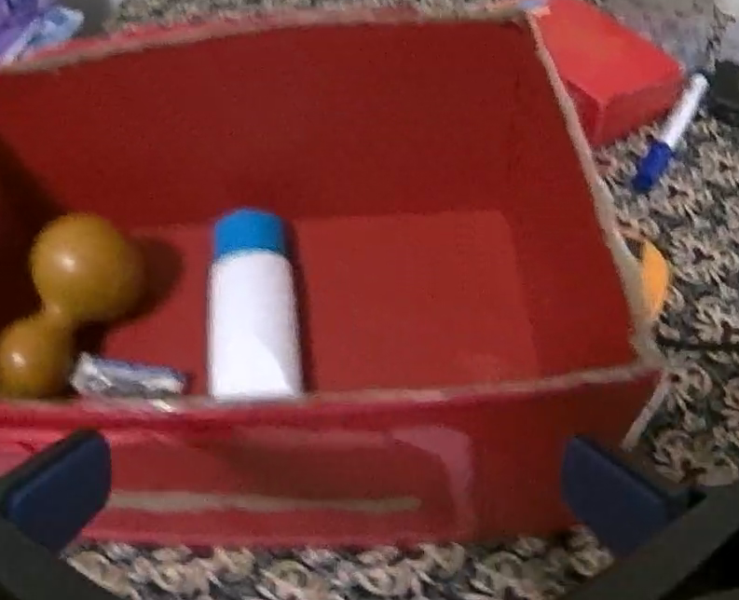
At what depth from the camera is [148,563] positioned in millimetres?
276

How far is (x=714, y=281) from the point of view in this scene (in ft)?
1.147

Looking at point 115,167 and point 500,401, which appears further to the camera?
point 115,167

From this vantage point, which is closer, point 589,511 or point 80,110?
point 589,511

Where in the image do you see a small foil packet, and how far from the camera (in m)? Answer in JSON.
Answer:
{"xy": [126, 376], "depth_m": 0.315}

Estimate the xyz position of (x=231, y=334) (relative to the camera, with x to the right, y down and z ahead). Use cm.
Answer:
(-6.4, 1.6, 31.8)

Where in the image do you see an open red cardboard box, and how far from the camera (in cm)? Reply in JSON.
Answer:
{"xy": [228, 470], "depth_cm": 20.5}

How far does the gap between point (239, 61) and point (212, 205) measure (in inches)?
3.88

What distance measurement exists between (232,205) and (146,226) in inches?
2.19

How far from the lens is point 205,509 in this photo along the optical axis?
23.5cm

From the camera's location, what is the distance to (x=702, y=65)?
0.451 metres

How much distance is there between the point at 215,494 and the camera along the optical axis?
0.728 feet

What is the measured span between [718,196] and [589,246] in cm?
21.8

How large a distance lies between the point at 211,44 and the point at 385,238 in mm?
143

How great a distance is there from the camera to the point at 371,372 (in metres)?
0.329

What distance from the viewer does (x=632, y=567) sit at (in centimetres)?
7.2

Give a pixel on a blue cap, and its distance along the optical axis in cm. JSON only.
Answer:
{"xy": [250, 235], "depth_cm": 35.1}

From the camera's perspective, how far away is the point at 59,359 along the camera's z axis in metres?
0.308

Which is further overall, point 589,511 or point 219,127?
point 219,127

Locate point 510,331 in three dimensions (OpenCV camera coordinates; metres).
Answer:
(0.069, 0.016, 0.337)
